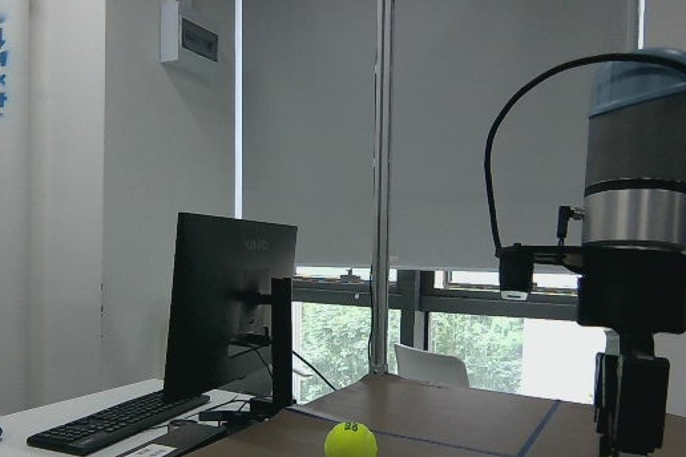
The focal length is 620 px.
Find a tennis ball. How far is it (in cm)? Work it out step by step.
Location: (348, 444)
Edge pixels: (325, 448), (376, 448)
Size in pixels = 376 - 325 = 51 px
Actual size ~ 6.7 cm
Depth = focal length * actual size / size in pixels = 620 * 6.7 / 51 = 81.5 cm
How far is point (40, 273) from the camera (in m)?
2.436
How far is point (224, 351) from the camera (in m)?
1.161
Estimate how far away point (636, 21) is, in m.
2.248
